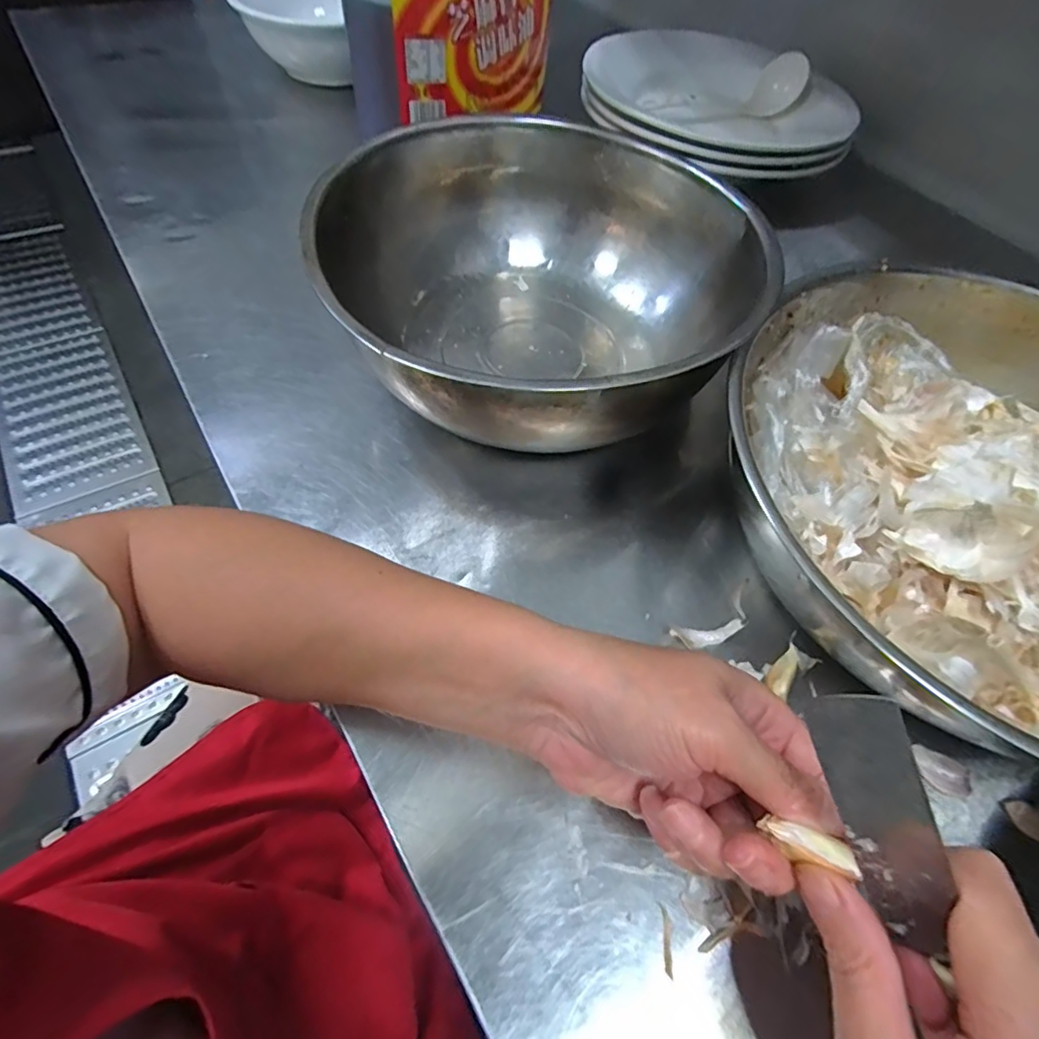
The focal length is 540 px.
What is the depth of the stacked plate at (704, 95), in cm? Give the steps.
Endpoints: (581, 77), (856, 133)
Physical size ≈ 31.2 cm
Size in the image = √((856 − 581)² + (133 − 77)²) = 281 px
Distance from the camera = focal length × physical size / size in the image = 540 × 31.2 / 281 = 60.0 cm
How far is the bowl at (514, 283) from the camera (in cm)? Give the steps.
Endpoints: (304, 265), (783, 265)
Physical size ≈ 32.5 cm
Size in the image = 783 − 304 = 479 px
Distance from the camera = focal length × physical size / size in the image = 540 × 32.5 / 479 = 36.6 cm
